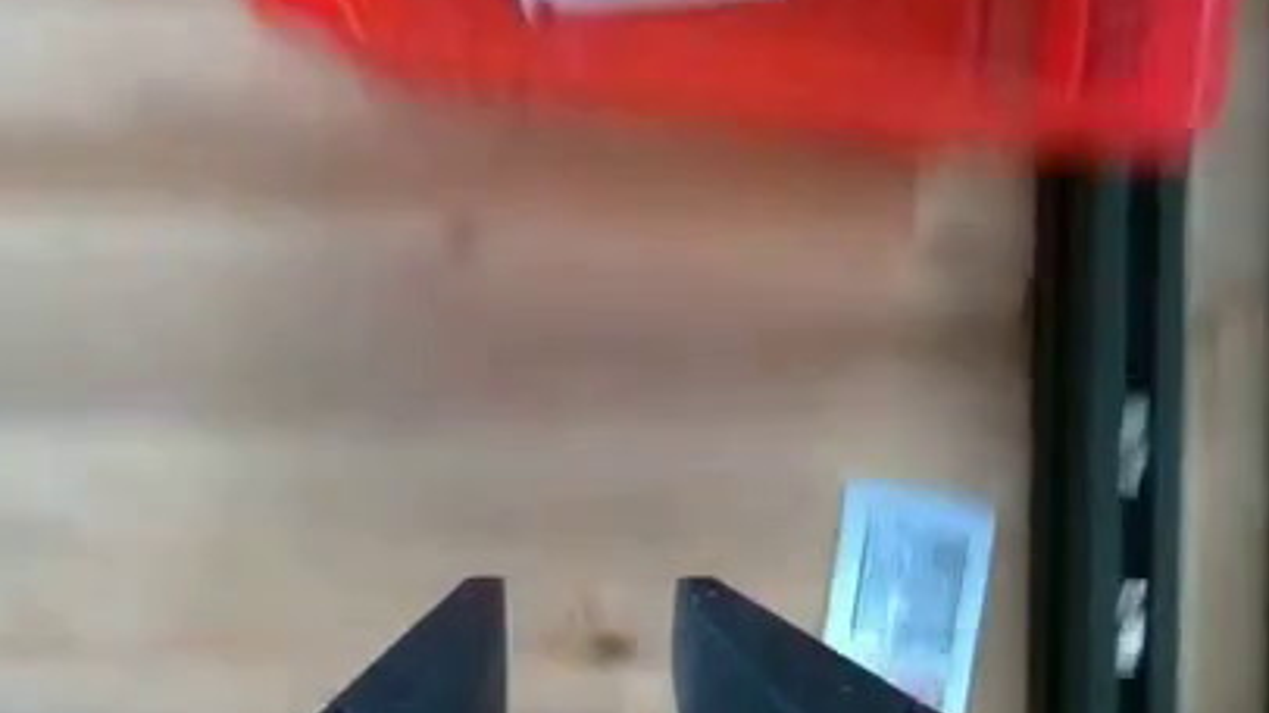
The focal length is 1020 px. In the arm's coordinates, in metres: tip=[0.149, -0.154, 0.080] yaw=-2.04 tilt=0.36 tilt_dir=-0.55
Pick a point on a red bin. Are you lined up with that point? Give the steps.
Red bin: pixel (992, 7)
Where the gripper would land: (538, 529)
Offset right in the image ≈ 0.097 m
Offset up in the image ≈ 0.112 m
Image right, in the arm's axes = (cos(yaw), sin(yaw)) = (cos(-2.04), sin(-2.04)) = (-0.452, -0.892)
Image up, in the arm's axes = (-sin(yaw), cos(yaw)) = (0.892, -0.452)
Move = offset right * image right + offset up * image up = 0.097 * (-0.452, -0.892) + 0.112 * (0.892, -0.452) = (0.056, -0.137) m
New position = tip + move = (0.149, -0.154) + (0.056, -0.137) = (0.205, -0.291) m
Distance to move = sqrt(0.056^2 + (-0.137)^2) = 0.148 m
Lined up (within 0.02 m)? 0.148 >= 0.02, so no
